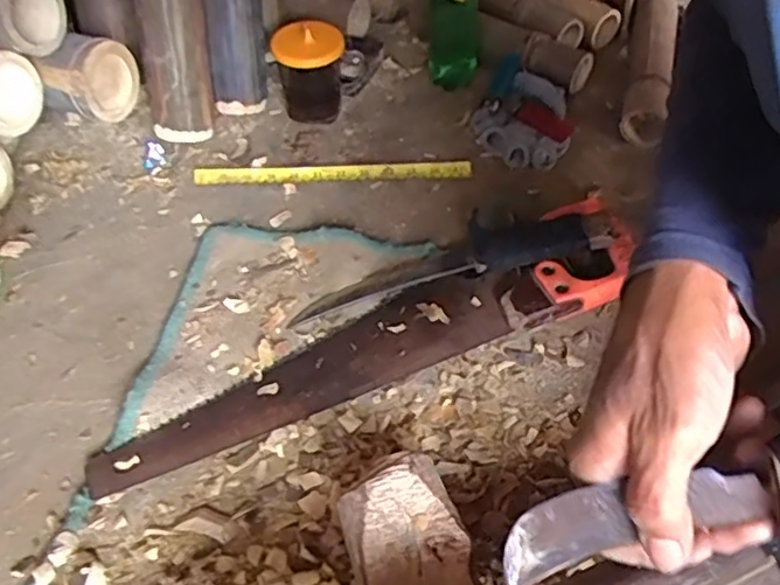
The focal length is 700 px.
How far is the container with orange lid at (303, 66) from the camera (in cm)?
79.6
